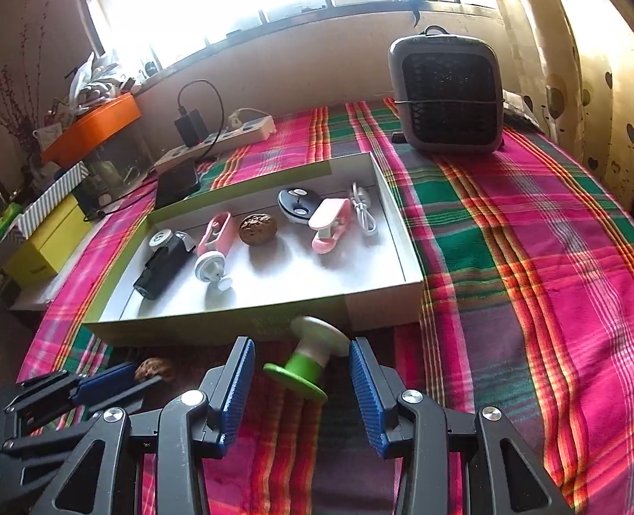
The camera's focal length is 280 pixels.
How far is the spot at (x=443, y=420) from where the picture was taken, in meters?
0.063 m

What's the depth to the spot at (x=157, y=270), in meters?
0.202 m

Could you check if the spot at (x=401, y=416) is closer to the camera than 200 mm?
Yes

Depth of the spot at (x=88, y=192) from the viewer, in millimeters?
482 mm

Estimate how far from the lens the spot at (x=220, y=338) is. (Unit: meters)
0.151 m

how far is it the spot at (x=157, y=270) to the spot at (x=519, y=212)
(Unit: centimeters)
30.5 cm

